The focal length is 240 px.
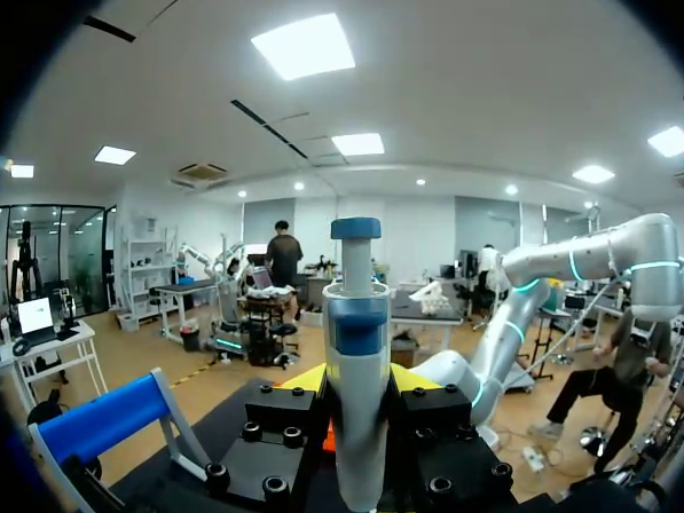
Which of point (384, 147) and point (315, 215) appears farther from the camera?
point (315, 215)

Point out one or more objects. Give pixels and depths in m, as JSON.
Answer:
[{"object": "pipette", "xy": [356, 389], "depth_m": 0.083}]

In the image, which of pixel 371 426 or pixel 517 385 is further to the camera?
pixel 517 385

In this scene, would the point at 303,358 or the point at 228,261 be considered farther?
the point at 228,261

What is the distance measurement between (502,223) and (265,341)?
530.7 cm

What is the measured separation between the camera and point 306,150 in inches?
126.37

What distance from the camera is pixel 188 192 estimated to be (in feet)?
14.43

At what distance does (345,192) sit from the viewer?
5271mm

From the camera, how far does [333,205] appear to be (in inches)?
214.68

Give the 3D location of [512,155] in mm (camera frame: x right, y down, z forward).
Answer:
(2315, -1469, 2549)

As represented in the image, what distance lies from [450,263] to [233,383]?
15.301 feet

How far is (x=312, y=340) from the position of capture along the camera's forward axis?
3164 mm

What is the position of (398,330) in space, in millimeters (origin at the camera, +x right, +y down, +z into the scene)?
(695, 916, 2872)

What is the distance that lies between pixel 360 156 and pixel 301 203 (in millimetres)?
2515

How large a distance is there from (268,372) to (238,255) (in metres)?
2.31

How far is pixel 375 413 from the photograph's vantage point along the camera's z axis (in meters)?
0.08

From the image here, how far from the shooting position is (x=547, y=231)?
170.06 inches

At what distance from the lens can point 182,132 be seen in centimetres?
214.0
